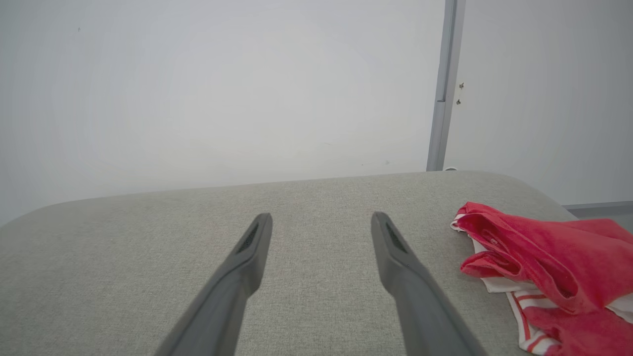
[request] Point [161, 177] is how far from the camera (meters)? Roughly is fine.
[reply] 0.67 m
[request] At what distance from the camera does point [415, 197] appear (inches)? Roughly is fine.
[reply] 15 in
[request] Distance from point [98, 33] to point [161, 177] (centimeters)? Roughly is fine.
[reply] 36 cm
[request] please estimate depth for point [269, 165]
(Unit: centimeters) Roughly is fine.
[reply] 65 cm
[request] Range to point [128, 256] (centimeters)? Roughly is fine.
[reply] 32 cm
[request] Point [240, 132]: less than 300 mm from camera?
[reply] nope
